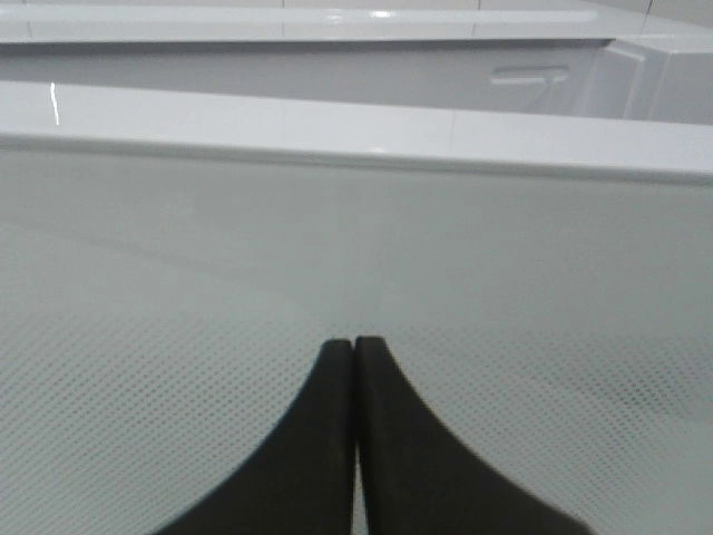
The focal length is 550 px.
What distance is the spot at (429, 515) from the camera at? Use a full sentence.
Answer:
From where the picture was taken, the spot at (429, 515) is about 2.4 in away.
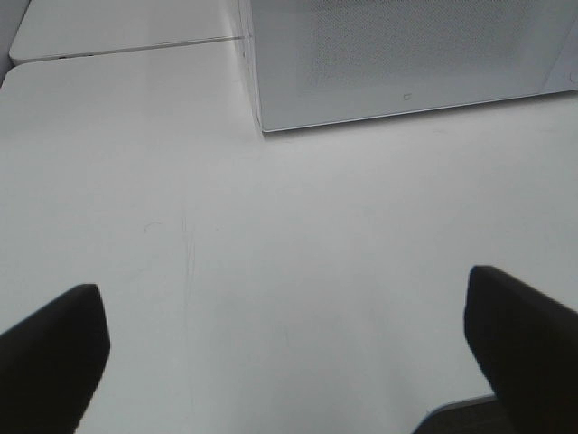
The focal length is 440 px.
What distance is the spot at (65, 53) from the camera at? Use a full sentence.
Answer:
From where the picture was taken, the spot at (65, 53) is about 26.9 in away.
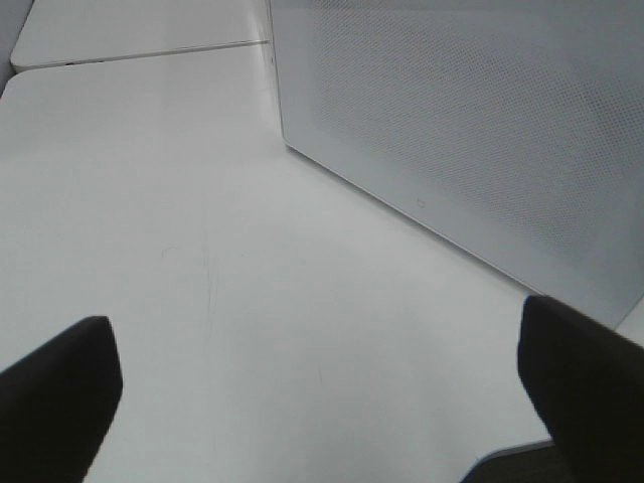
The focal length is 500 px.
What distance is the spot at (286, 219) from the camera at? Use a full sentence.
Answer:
From where the picture was taken, the spot at (286, 219) is about 18.9 in away.
